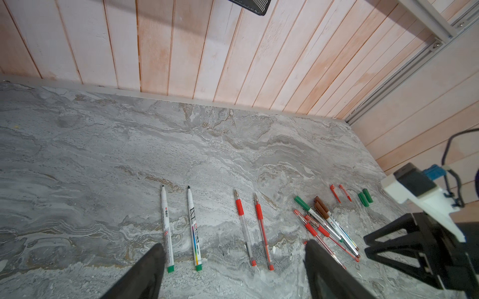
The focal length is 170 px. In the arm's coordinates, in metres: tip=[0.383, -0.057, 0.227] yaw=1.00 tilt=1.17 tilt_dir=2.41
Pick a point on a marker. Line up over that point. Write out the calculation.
Marker: at (195, 239)
Where the gripper would land: (184, 282)
Offset right in the image ≈ 0.008 m
Offset up in the image ≈ 0.054 m
Image right, in the arm's axes = (cos(yaw), sin(yaw)) = (cos(1.00), sin(1.00)) = (0.540, 0.841)
Image up, in the arm's axes = (-sin(yaw), cos(yaw)) = (-0.841, 0.540)
Move = offset right · image right + offset up · image up = 0.008 · (0.540, 0.841) + 0.054 · (-0.841, 0.540) = (-0.041, 0.036) m
Target = tip + move = (0.383, -0.057) + (-0.041, 0.036) = (0.342, -0.021) m
Distance to move = √((-0.041)² + 0.036²) = 0.055 m
Lined up before moving (within 0.02 m)? 0.055 ≥ 0.02, so no
